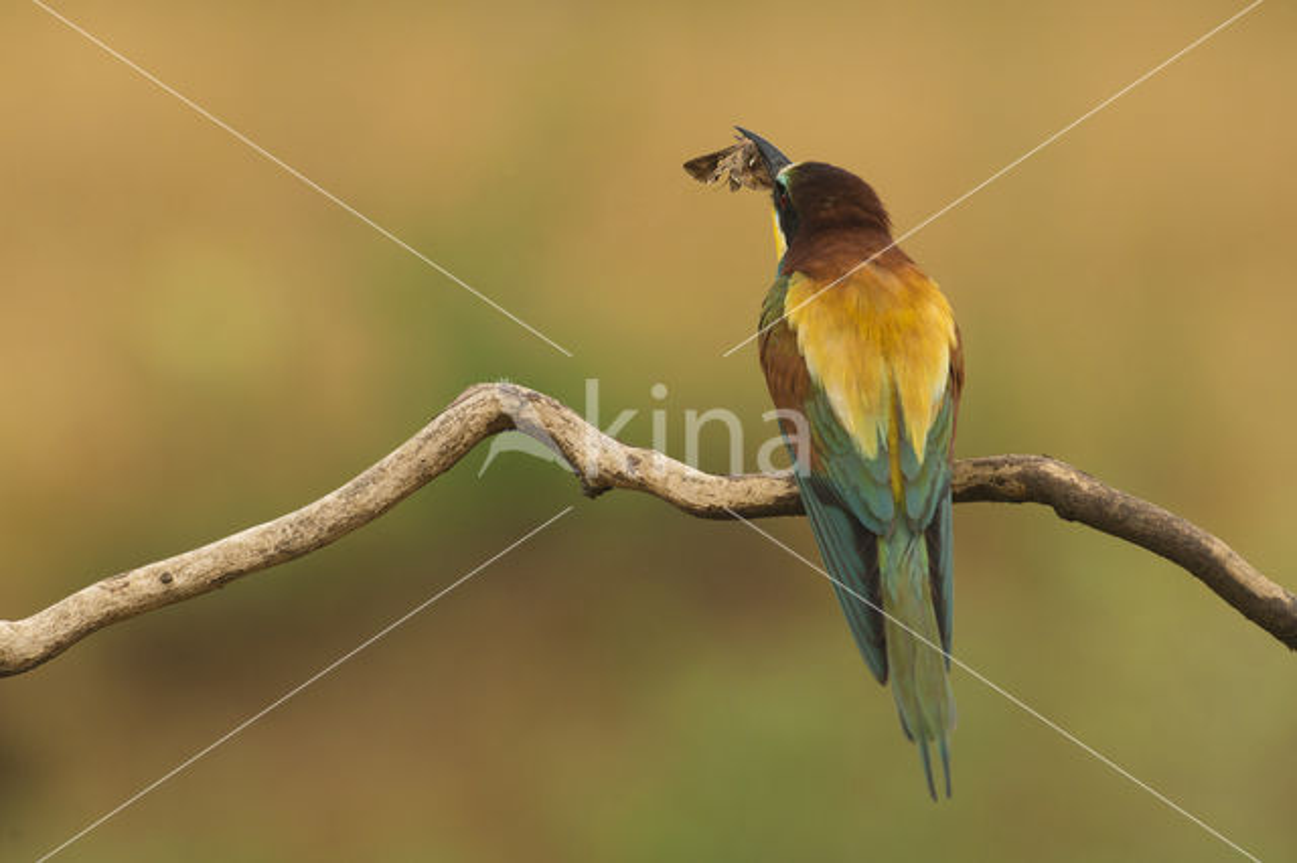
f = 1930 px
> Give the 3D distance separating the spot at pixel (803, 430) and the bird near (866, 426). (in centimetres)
3
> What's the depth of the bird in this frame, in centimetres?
70
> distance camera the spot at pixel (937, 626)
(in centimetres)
69
